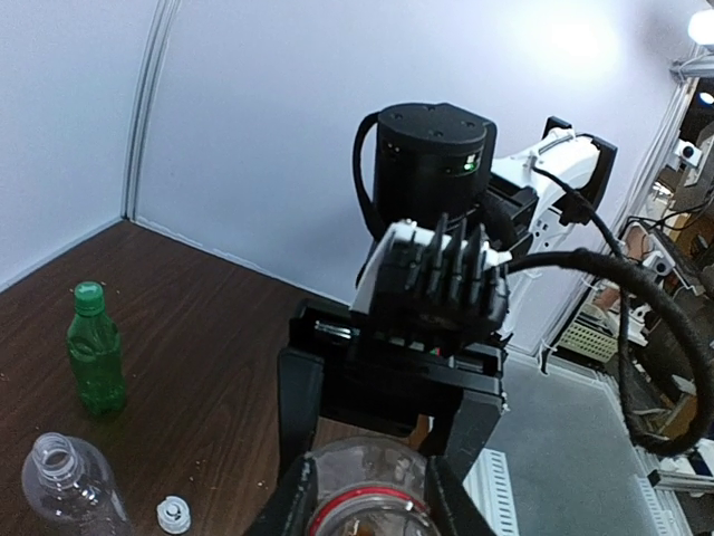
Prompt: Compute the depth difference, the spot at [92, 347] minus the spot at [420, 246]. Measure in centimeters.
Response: Roughly 19.6 cm farther from the camera.

